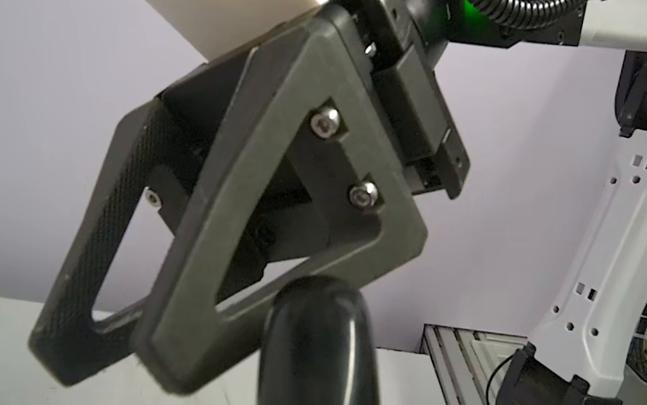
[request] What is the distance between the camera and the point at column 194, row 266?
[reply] 10.5 centimeters.
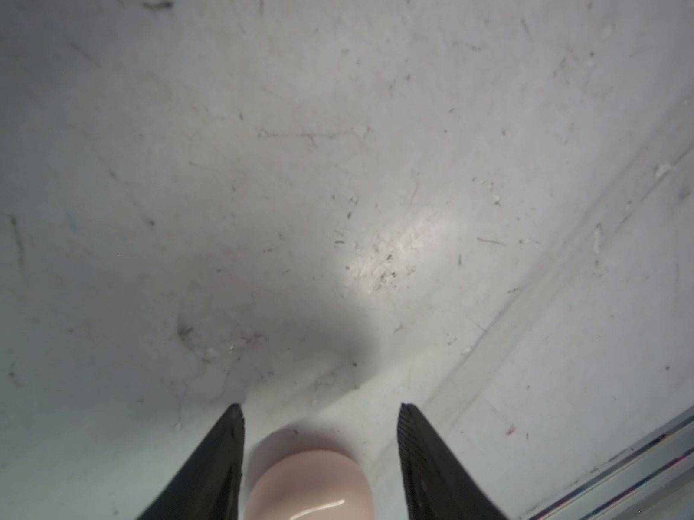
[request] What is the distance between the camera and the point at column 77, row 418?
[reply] 8.9 centimeters.
